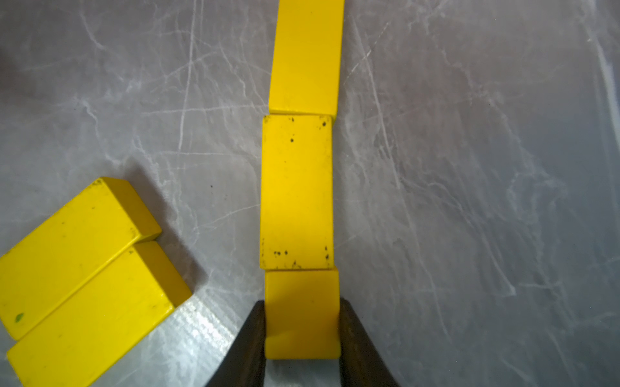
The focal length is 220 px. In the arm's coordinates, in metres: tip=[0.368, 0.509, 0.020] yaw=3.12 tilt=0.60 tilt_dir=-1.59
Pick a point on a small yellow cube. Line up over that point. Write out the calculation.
Small yellow cube: pixel (301, 288)
Going straight down, the gripper lands at: (304, 313)
Gap right in the image ≈ -0.001 m
Gap up in the image ≈ 0.012 m
Image right, in the arm's axes = (cos(yaw), sin(yaw)) = (cos(3.12), sin(3.12)) = (-1.000, 0.022)
Image up, in the arm's axes = (-sin(yaw), cos(yaw)) = (-0.022, -1.000)
Move = gap right × image right + gap up × image up = -0.001 × (-1.000, 0.022) + 0.012 × (-0.022, -1.000) = (0.001, -0.012) m
New position = tip + move = (0.368, 0.509) + (0.001, -0.012) = (0.369, 0.497) m
Length of the move = √(0.001² + (-0.012)²) = 0.012 m
Lined up before moving (within 0.02 m)? 0.012 < 0.02, so yes
